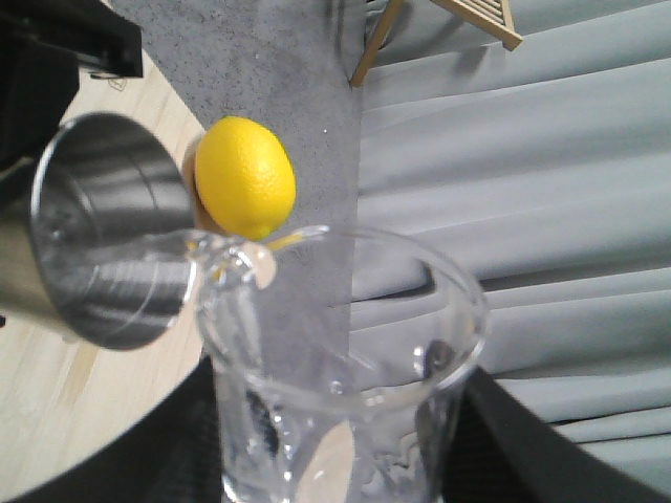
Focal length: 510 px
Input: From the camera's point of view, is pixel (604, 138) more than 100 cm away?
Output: No
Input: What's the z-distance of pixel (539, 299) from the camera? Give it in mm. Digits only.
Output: 599
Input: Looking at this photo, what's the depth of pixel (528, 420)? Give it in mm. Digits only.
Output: 82
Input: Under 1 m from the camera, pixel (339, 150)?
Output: Yes
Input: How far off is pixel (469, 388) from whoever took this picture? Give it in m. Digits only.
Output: 0.09
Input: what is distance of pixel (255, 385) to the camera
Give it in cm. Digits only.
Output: 5
